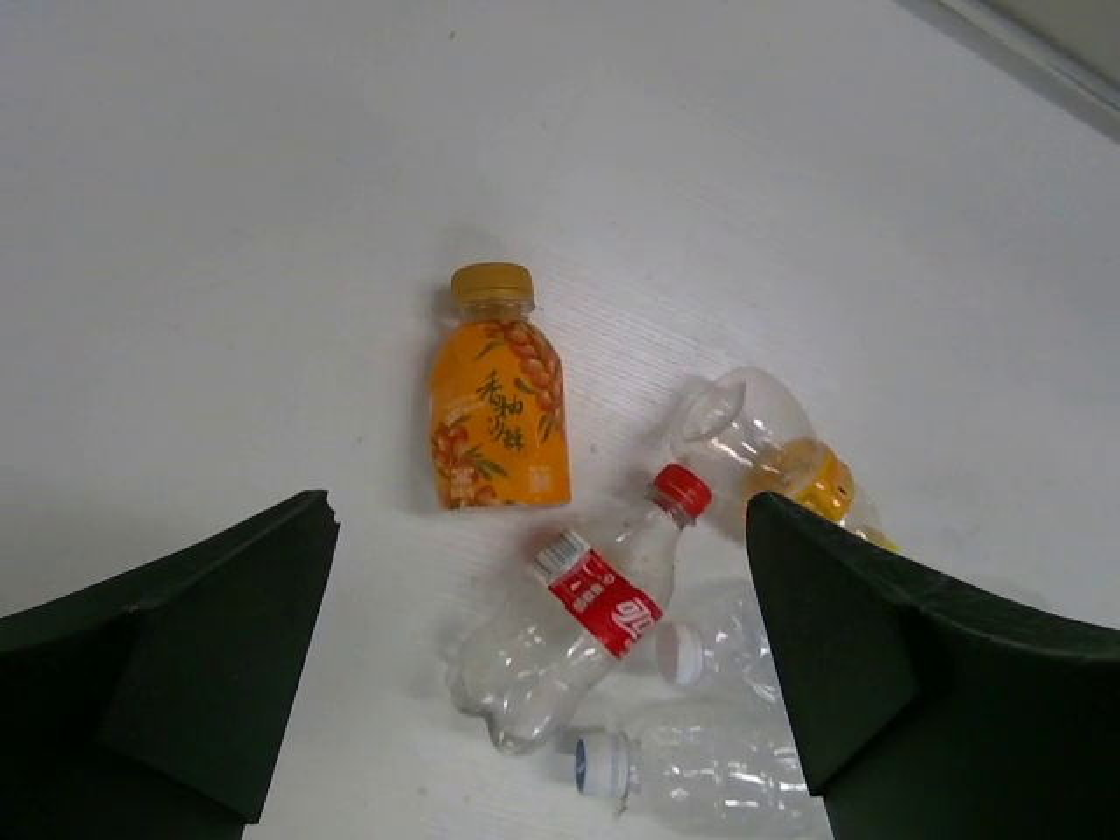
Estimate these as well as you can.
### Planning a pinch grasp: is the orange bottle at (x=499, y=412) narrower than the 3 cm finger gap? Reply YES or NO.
NO

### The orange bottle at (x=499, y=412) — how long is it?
It's 11.3 cm long.

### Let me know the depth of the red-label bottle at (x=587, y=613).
Depth: 31.4 cm.

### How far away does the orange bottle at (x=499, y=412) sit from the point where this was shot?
Looks like 30.3 cm.

